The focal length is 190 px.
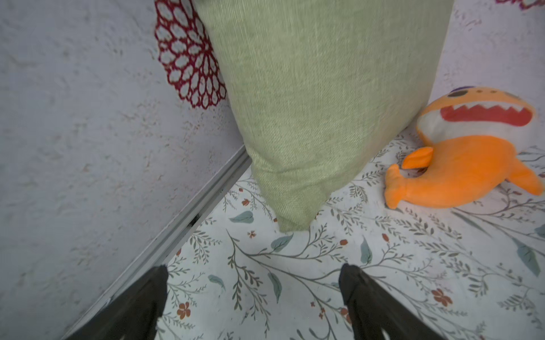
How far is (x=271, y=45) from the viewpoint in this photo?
14.4cm

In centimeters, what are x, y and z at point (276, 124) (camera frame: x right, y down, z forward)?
(1.7, -3.9, 18.2)

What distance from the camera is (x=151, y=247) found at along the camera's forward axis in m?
0.28

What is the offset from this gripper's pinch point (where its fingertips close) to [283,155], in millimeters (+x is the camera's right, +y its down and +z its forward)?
(25, -63, 103)

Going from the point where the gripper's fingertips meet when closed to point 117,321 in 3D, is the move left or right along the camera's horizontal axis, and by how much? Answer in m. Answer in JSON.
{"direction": "left", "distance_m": 0.047}

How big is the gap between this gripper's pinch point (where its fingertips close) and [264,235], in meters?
0.14

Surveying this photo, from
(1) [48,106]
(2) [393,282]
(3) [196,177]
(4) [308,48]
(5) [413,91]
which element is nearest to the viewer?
(4) [308,48]

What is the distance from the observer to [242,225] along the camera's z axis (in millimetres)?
249

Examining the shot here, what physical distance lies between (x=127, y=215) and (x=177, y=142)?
11.6cm

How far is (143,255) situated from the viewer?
10.87 inches

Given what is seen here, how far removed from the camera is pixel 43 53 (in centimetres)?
15.4

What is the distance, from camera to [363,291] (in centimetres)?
7.8

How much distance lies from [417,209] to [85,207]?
396 millimetres

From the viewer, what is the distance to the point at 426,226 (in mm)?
227

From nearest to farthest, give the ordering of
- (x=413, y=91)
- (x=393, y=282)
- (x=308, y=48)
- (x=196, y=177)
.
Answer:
(x=308, y=48) < (x=393, y=282) < (x=413, y=91) < (x=196, y=177)

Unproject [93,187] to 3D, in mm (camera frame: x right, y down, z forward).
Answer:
(-185, 20, 212)

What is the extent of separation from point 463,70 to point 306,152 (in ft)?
1.25

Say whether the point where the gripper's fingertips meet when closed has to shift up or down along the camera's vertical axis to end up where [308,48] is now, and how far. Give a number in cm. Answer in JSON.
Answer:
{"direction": "up", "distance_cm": 13.6}

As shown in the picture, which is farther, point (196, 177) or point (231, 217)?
point (196, 177)

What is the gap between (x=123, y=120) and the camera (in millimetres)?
221

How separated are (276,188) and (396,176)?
0.17 meters

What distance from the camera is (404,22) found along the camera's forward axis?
0.17m

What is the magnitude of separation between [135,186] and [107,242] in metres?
0.07

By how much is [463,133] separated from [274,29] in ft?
0.90

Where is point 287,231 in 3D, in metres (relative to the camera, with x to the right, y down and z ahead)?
(0.035, 0.072, 0.234)
